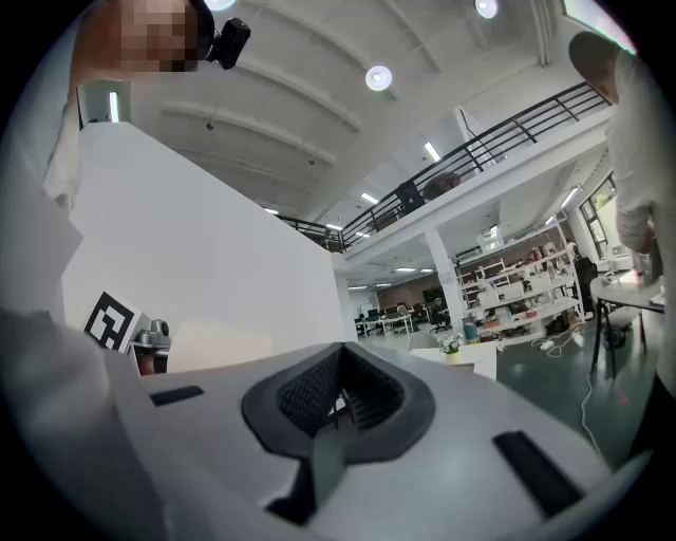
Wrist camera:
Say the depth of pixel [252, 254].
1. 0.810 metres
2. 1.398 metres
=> 2.
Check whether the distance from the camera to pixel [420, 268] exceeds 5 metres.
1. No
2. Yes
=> 2.
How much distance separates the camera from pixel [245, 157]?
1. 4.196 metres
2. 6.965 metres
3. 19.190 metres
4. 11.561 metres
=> 1.
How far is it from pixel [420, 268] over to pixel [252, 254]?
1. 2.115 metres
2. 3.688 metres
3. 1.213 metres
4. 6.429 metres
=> 4.
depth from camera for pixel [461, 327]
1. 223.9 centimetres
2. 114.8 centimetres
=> 1.
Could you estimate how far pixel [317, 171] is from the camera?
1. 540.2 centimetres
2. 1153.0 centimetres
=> 1.
